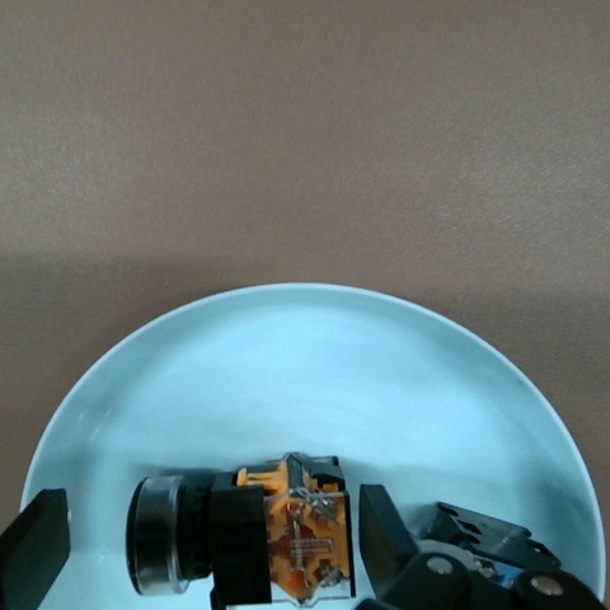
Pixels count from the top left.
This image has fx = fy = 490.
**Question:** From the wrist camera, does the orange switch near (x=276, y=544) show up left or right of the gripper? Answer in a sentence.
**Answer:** The orange switch near (x=276, y=544) lies to the gripper's right.

